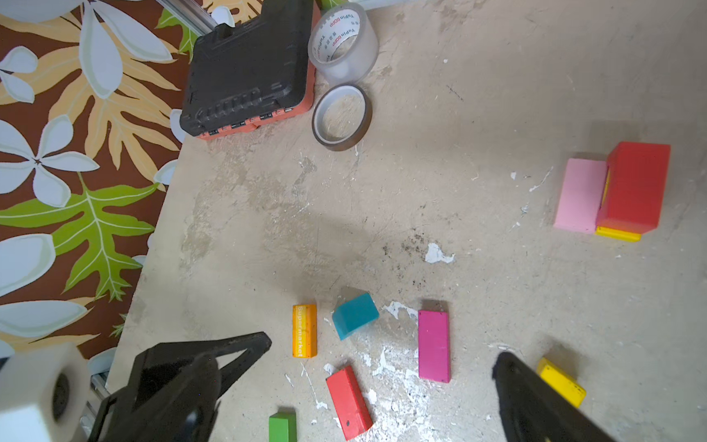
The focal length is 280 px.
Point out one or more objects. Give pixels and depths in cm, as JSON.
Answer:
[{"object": "tower", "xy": [614, 189], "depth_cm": 21.3}]

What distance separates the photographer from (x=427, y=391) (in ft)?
0.94

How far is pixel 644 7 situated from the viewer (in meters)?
0.26

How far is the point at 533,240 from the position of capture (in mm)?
268

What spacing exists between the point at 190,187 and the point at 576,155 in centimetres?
60.6

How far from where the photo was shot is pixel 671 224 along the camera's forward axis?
0.23 meters

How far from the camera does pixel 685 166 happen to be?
0.752 feet

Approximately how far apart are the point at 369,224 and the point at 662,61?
31.5cm

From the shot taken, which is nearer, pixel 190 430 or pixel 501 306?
pixel 190 430

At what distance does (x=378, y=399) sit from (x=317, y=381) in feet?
0.27

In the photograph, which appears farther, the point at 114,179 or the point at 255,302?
the point at 114,179

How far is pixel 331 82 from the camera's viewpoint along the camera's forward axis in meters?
0.41

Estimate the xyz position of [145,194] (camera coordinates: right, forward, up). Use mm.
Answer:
(-445, 594, 54)

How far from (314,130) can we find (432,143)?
171 mm

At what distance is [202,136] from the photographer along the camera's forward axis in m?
0.52

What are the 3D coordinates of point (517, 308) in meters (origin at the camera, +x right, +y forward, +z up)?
(0.155, 0.264, -0.077)

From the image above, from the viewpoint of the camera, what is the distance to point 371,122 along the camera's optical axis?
37.9 cm

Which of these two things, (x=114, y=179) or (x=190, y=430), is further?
(x=114, y=179)
